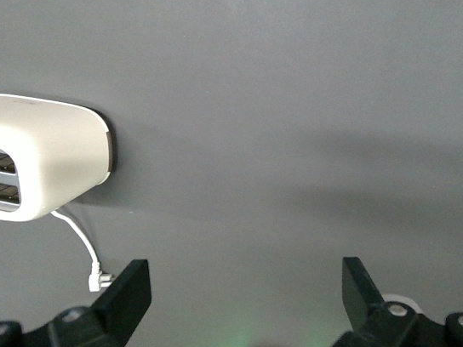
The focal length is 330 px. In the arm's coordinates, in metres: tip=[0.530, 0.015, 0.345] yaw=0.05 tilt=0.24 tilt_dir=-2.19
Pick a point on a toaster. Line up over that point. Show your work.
Toaster: pixel (44, 156)
Where the gripper would land: (295, 132)
Error right in the picture ~ -0.304 m
Error up in the picture ~ -0.003 m
Picture right, in the arm's axes = (cos(yaw), sin(yaw)) = (cos(0.05), sin(0.05)) = (0.999, 0.050)
Picture up, in the arm's axes = (-sin(yaw), cos(yaw)) = (-0.050, 0.999)
Move = error right * picture right + error up * picture up = -0.304 * (0.999, 0.050) + (-0.003) * (-0.050, 0.999) = (-0.304, -0.018) m
Target = tip + move = (0.530, 0.015) + (-0.304, -0.018) = (0.226, -0.003) m
Length of the move = sqrt((-0.304)**2 + (-0.018)**2) = 0.305 m
Already lined up (within 0.02 m)? 0.305 >= 0.02, so no
